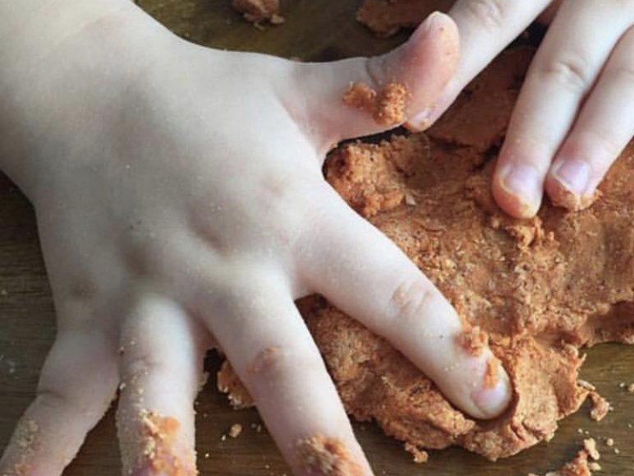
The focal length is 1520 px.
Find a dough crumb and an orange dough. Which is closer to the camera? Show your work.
Dough crumb: at (397, 1), depth ≈ 34.7 cm
Orange dough: at (525, 264), depth ≈ 30.2 cm
Depths: 30.2 < 34.7
Closer: orange dough
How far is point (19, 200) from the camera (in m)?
0.326
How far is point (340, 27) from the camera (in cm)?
34.8
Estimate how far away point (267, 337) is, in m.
0.287
